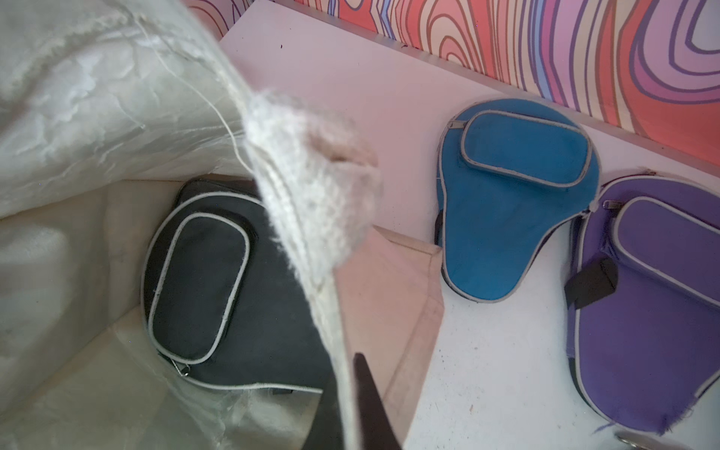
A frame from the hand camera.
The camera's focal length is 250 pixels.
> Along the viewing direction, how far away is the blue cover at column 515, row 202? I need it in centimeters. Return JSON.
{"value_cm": 32.8}
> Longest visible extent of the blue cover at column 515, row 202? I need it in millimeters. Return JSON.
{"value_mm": 260}
